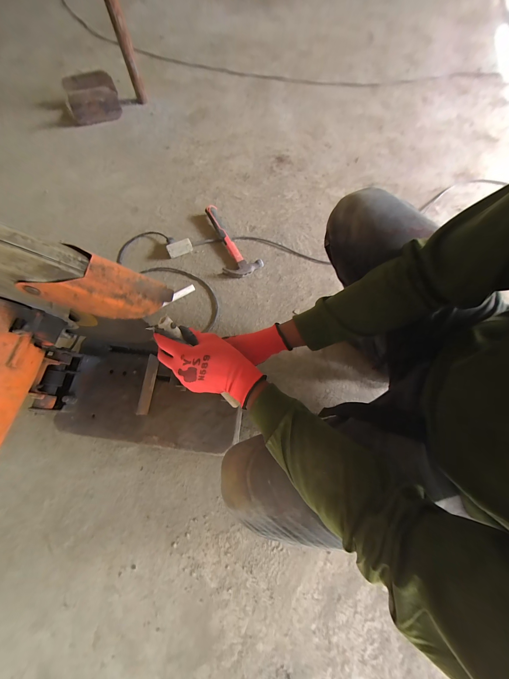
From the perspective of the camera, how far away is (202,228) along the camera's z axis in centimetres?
85.8

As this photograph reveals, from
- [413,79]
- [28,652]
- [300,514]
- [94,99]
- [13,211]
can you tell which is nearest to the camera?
[300,514]

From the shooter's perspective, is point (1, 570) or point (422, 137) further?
point (422, 137)

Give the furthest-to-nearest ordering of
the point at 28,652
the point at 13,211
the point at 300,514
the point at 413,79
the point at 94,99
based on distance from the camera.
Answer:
the point at 413,79 → the point at 94,99 → the point at 13,211 → the point at 28,652 → the point at 300,514

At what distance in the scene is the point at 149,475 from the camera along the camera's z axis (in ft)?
1.962

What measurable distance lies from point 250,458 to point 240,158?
119.8 centimetres

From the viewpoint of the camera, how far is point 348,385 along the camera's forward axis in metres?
0.682

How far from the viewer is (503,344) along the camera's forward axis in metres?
0.209

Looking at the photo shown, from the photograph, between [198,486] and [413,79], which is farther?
[413,79]

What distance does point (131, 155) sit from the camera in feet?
3.383

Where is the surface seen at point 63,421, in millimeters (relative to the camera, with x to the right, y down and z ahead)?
(-466, 201, 559)

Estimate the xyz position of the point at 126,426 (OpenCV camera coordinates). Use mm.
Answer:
(-315, 214, 563)

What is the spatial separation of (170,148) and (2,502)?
1.390m

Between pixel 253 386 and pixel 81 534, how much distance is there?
0.634 m

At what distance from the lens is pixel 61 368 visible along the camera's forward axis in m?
0.530

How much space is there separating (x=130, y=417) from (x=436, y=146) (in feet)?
5.292

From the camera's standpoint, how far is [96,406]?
1.896 ft

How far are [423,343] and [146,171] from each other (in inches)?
48.62

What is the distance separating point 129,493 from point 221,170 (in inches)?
48.02

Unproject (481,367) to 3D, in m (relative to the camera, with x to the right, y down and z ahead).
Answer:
(0.223, 0.027, 0.224)

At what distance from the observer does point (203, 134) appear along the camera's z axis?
3.572ft

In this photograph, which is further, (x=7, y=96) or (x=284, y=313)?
(x=7, y=96)

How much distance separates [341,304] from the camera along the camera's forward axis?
13.40 inches
